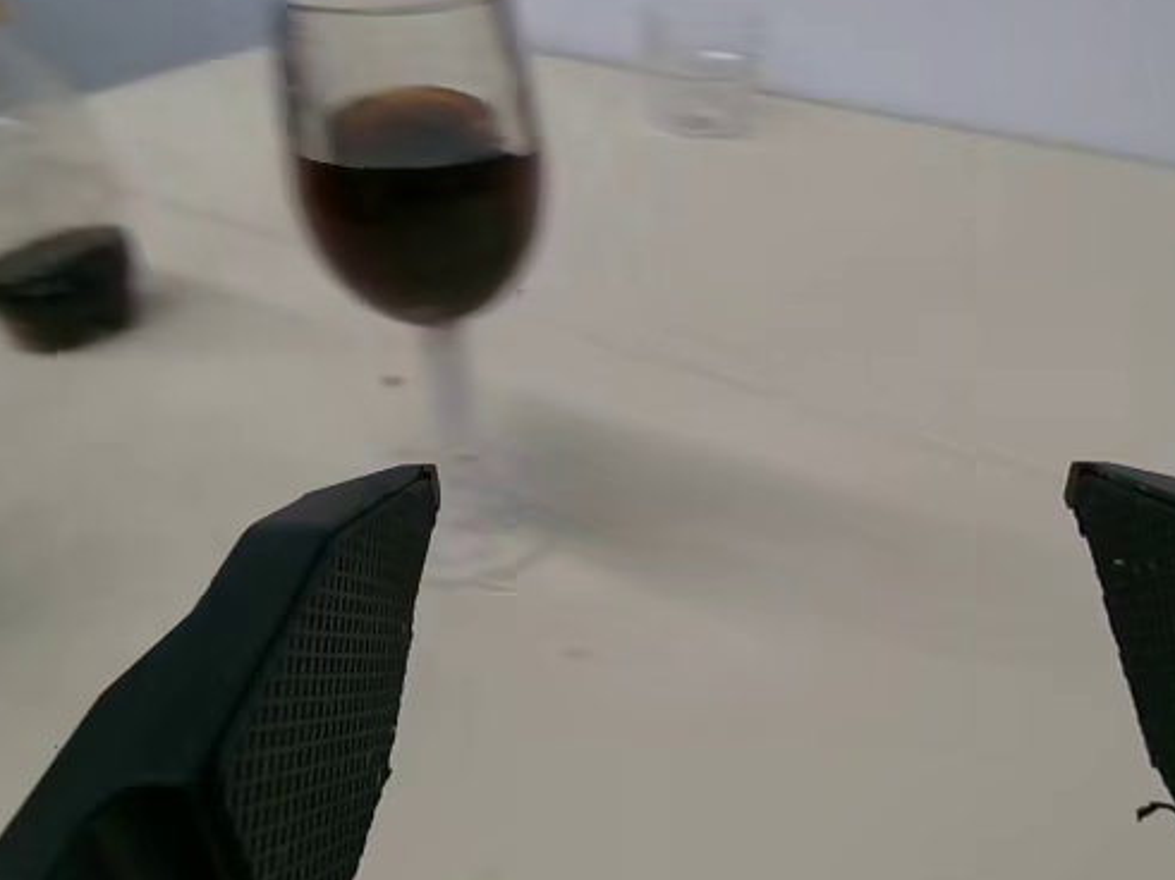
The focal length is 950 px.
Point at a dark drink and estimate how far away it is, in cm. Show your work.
Location: (455, 249)
Edges: (334, 112), (505, 283)
Span in pixels = sqrt((505 - 334)^2 + (283 - 112)^2) = 242 px
True span ≈ 5.9 cm
Distance = focal length * true span / span in pixels = 950 * 5.9 / 242 = 23.2 cm
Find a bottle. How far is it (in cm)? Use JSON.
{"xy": [3, 147], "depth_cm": 37.3}
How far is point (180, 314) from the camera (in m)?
0.410
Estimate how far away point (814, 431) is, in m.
0.345
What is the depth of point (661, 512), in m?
0.307
